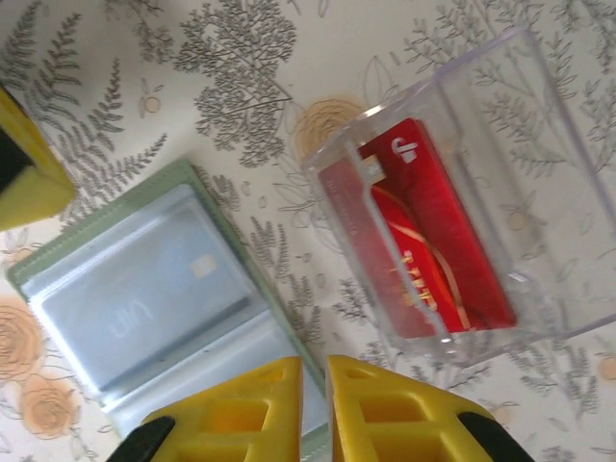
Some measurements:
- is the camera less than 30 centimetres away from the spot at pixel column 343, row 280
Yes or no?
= yes
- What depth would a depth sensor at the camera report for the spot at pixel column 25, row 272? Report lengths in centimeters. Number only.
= 18.5
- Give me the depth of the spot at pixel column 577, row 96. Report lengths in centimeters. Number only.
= 18.2
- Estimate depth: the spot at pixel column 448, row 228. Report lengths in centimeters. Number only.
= 14.2
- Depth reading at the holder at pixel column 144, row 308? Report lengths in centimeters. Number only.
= 17.6
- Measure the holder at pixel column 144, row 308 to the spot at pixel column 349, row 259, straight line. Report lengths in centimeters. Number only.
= 10.0
